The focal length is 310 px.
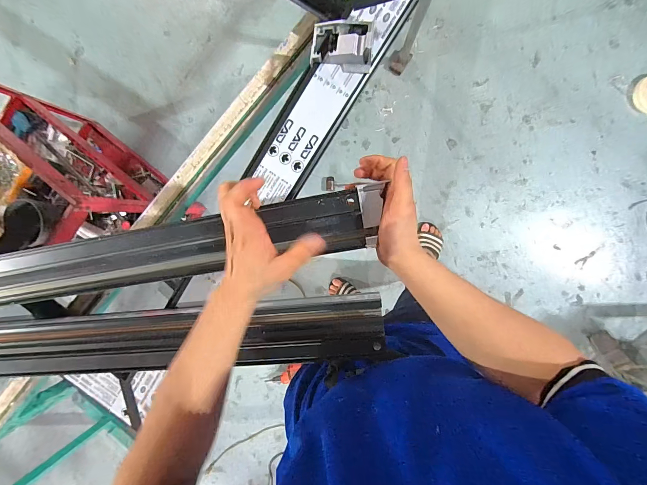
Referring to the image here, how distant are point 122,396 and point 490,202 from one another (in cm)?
141.2

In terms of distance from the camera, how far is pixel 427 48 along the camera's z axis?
1.308 meters

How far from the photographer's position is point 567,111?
4.232 ft

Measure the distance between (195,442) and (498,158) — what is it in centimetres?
145.4

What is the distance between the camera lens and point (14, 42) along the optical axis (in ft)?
4.621

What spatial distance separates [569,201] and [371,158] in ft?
4.469

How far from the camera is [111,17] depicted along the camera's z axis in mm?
1389

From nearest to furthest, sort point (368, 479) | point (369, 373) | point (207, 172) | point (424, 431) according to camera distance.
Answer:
point (368, 479) < point (424, 431) < point (369, 373) < point (207, 172)

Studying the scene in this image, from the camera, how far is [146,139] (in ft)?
4.682

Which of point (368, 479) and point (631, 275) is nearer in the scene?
point (368, 479)

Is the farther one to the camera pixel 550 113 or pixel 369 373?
pixel 550 113

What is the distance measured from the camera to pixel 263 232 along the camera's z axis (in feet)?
1.104

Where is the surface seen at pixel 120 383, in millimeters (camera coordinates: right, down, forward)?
(-339, 236, 511)

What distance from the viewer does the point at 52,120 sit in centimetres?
100.6

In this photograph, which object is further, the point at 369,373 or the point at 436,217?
the point at 436,217

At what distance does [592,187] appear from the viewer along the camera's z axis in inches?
52.12

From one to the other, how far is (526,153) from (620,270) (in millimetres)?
645

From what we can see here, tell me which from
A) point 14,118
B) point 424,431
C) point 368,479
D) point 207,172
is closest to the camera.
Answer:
point 368,479

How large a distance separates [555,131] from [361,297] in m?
1.382

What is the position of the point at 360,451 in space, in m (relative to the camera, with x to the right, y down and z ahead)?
(0.035, 0.197, 0.289)

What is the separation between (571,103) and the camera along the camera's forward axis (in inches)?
50.67

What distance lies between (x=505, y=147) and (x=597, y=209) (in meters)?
0.488

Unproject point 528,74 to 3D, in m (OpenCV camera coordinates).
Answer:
(0.874, -0.714, 1.301)
